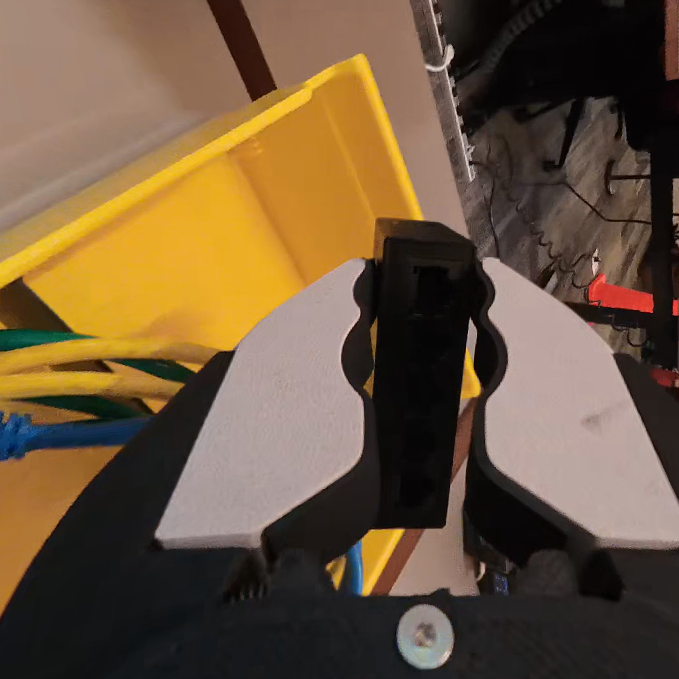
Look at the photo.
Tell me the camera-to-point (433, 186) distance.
16.2 inches

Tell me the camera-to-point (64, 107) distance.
8.6 inches

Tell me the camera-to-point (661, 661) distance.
1.8 inches

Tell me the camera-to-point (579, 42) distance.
55.5 inches

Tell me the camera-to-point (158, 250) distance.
10.0 inches

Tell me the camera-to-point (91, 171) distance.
9.1 inches

